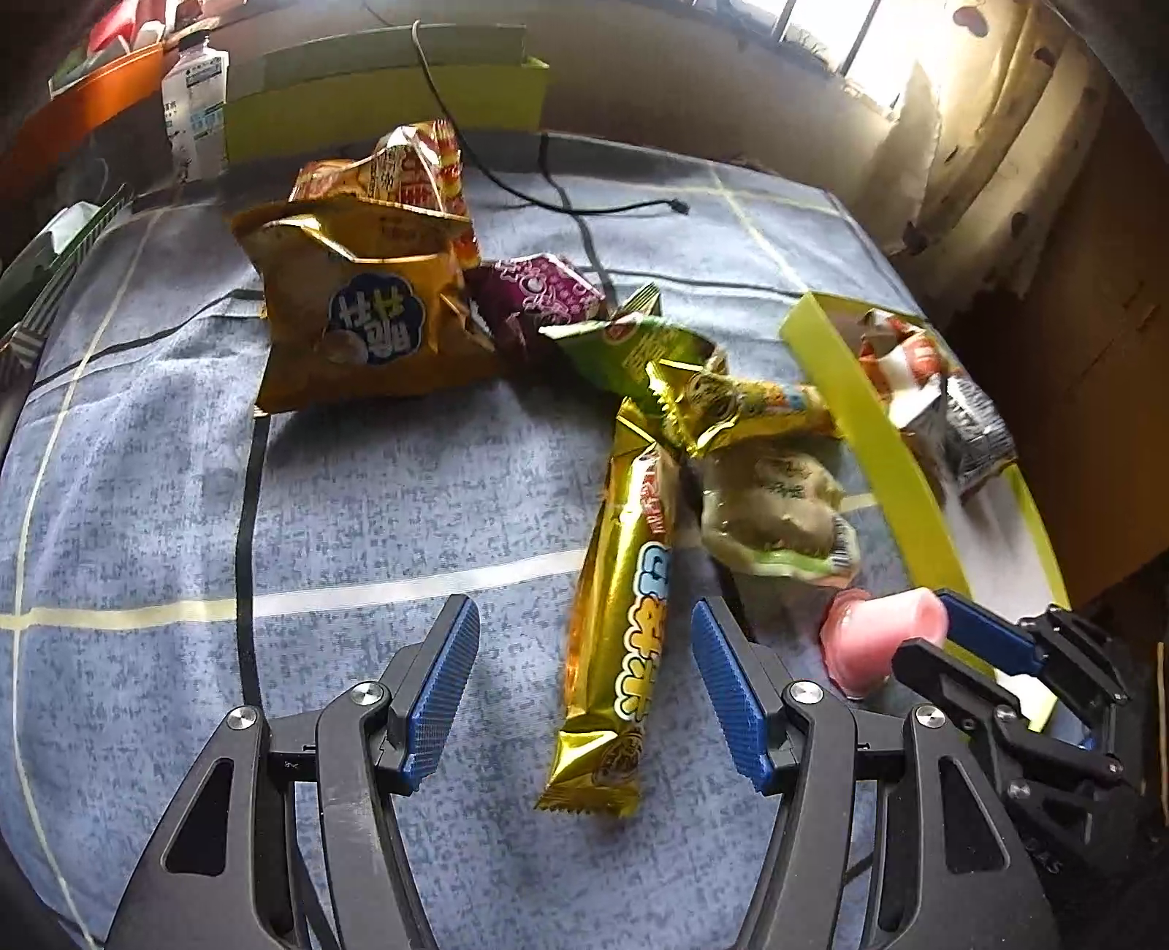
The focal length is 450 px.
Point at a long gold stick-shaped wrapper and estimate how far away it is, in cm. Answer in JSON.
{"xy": [619, 608], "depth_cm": 12.0}
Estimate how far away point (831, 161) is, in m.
0.490
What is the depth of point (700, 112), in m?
0.431
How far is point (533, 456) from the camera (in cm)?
16.3
